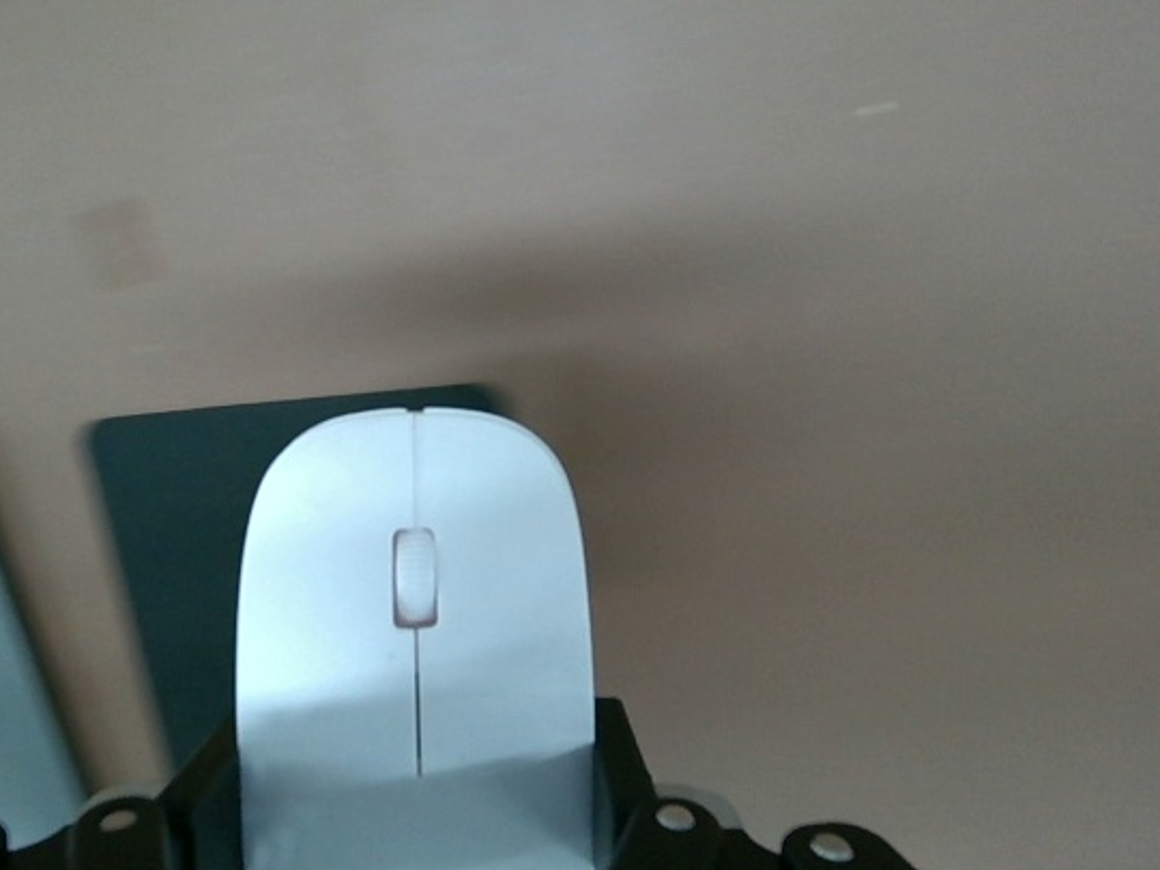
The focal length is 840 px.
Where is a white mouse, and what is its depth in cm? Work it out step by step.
Pixel: (413, 701)
Edge pixels: (237, 668), (589, 668)
Size in the image = 589 - 237 = 352 px
True size ≈ 6.0 cm
Distance from the camera = focal length × true size / size in the image = 840 × 6.0 / 352 = 14.3 cm
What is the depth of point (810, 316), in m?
0.299
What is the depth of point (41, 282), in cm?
30.3
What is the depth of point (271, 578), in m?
0.144
